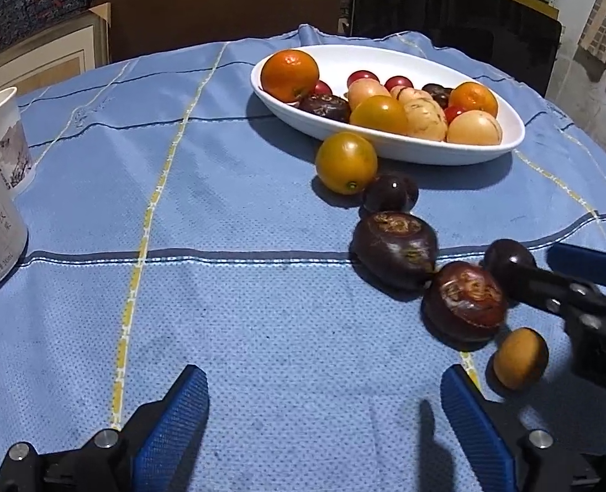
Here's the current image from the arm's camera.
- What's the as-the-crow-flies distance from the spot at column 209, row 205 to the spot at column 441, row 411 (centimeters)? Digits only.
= 16.8
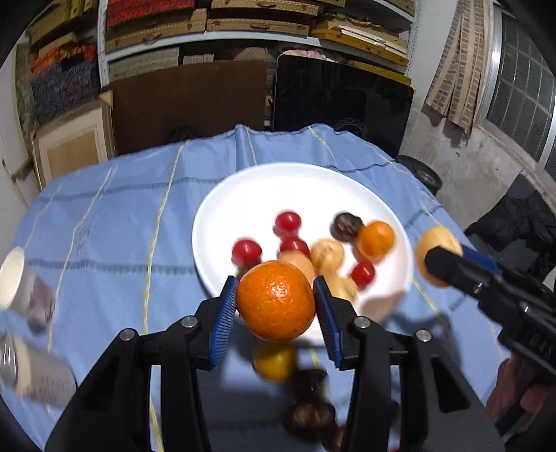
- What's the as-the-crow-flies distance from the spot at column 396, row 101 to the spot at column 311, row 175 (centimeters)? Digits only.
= 132.1
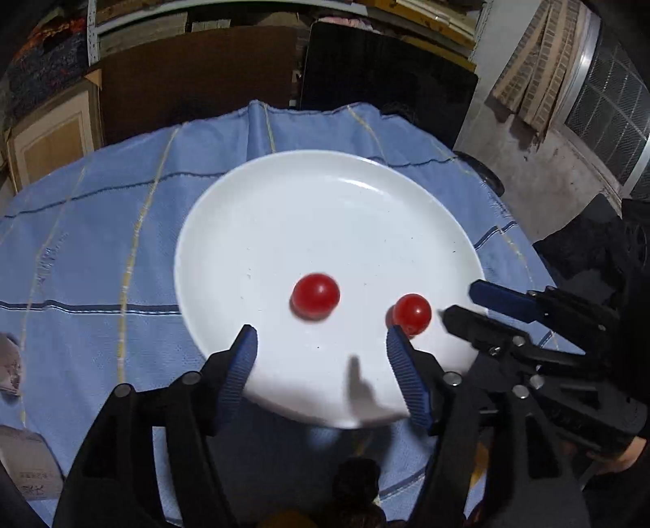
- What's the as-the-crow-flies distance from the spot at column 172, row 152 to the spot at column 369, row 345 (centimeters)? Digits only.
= 32.7
